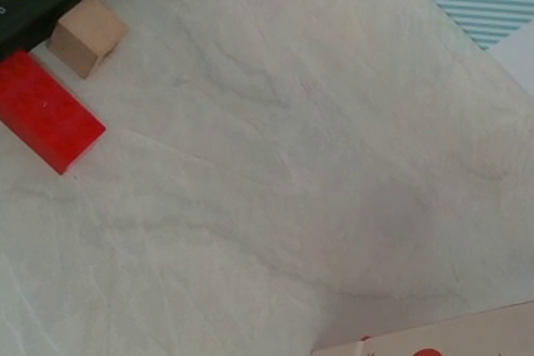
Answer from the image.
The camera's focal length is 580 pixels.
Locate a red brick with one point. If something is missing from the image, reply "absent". (39,111)
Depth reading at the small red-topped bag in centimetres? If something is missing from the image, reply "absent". absent
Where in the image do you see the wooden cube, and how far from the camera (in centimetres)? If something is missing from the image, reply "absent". (86,36), 32.7 centimetres
